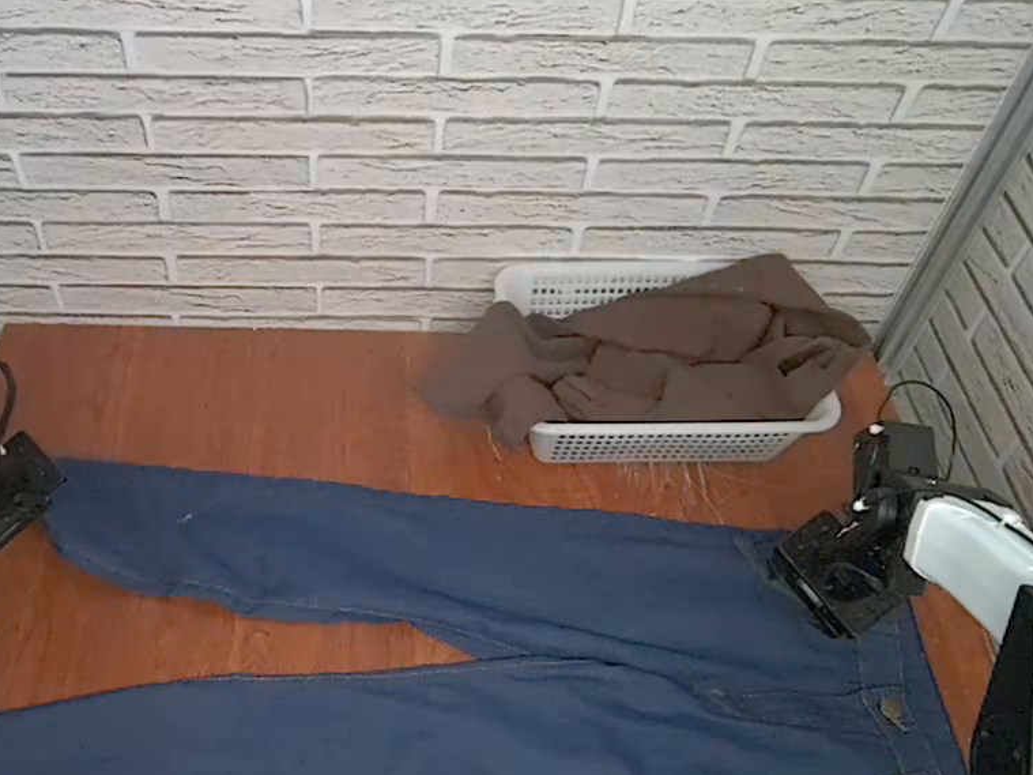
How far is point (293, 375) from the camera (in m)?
1.233
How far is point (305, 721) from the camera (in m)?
0.941
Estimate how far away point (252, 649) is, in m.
0.968
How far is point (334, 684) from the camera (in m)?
0.946
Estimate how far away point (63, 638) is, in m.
0.982
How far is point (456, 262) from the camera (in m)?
1.196
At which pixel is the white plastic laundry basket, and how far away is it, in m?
(543, 293), 1.209 m
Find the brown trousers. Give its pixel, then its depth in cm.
(607, 358), 117.8 cm
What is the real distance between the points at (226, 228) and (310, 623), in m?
0.476
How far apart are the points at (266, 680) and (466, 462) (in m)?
0.345
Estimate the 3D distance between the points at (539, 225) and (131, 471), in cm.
55.9
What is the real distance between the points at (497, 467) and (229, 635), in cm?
36.0
